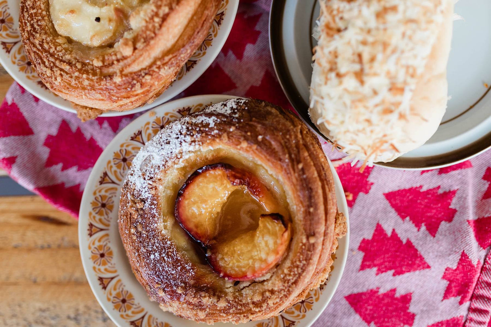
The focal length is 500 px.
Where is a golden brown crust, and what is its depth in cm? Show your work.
Pixel: (211, 147)
Edges: (154, 298), (305, 125)
Size in pixels = √((305 − 154)² + (298 − 125)²) = 230 px
Real size ≈ 12.0 cm
Distance from the camera = focal length × real size ÷ size in pixels = 500 × 12.0 ÷ 230 = 26.1 cm
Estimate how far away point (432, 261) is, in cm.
32.4
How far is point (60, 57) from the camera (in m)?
0.27
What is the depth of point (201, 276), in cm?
26.9
